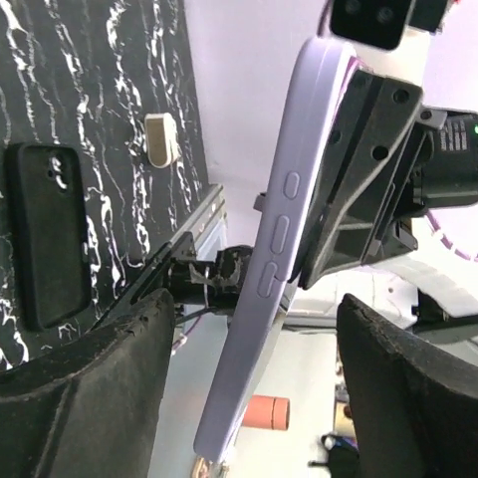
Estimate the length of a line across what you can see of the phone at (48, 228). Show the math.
Actual span: about 15.2 cm
Endpoints: (40, 144), (59, 324)
Apparent span = sqrt((59 - 40)^2 + (324 - 144)^2) = 181 px
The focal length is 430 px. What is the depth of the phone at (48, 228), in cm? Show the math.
Distance = focal length * actual span / apparent span = 430 * 15.2 / 181 = 36.1 cm
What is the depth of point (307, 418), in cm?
277.3
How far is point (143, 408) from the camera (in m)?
0.10
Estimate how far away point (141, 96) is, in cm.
52.4
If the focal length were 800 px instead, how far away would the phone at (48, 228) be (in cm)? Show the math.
Distance = focal length * actual span / apparent span = 800 * 15.2 / 181 = 67.2 cm
